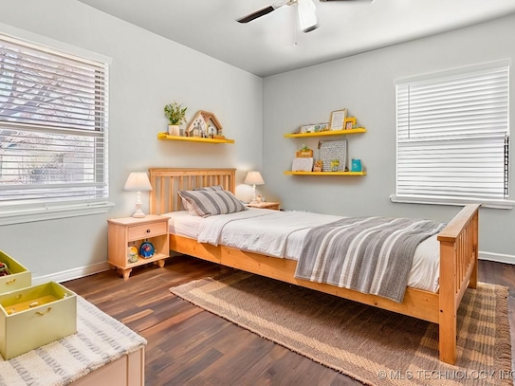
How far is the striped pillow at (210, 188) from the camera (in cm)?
396.1
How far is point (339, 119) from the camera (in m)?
4.352
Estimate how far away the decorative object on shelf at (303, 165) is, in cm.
467.2
